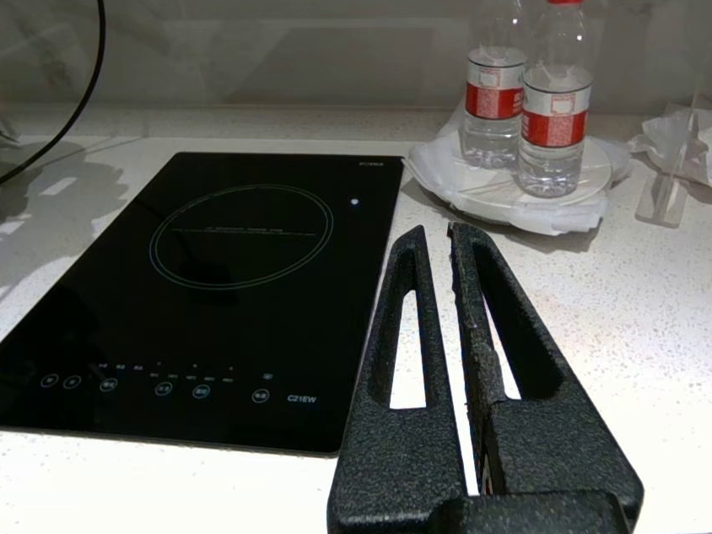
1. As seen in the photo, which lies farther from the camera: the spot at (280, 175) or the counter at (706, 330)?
The spot at (280, 175)
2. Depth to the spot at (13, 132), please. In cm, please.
79.7 centimeters
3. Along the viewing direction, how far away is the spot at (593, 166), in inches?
21.5 inches
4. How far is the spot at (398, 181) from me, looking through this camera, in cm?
62.6 centimeters
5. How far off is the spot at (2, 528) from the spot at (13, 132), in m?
0.627 meters
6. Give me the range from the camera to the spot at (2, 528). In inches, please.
13.8 inches
